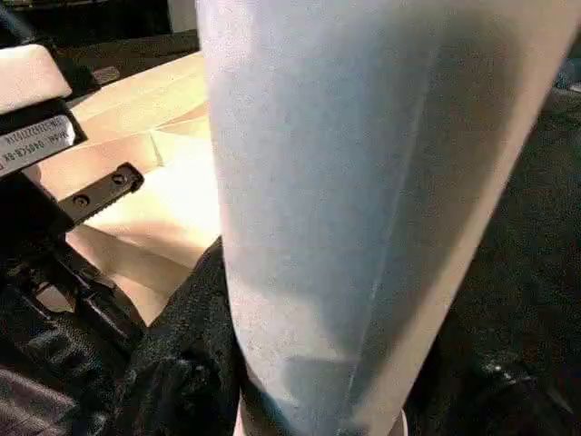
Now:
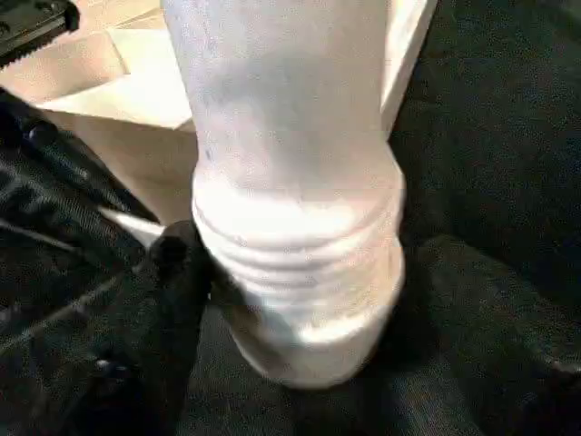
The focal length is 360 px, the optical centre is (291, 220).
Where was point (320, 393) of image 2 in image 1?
out of view
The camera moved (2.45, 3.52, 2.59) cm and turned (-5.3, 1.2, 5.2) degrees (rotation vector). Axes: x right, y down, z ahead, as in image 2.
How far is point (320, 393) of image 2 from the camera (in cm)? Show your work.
Match in image 1: out of view, so can't triangulate
Depth ≈ 12.2 cm
